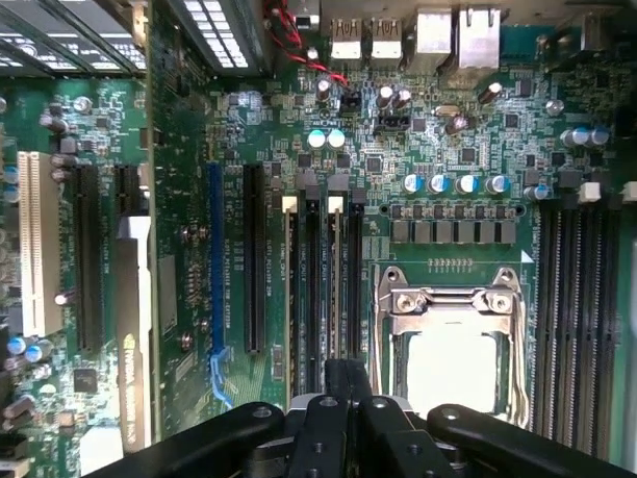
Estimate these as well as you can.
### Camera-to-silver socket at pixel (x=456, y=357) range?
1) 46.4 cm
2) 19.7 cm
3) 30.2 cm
2

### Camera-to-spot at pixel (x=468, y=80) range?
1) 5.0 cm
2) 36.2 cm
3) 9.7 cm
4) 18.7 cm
4

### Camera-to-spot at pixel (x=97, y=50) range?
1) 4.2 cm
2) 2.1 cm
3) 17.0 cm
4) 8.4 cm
3

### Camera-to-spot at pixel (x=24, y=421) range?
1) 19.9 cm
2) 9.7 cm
1

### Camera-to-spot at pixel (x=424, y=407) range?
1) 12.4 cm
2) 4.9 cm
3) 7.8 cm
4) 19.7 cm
4

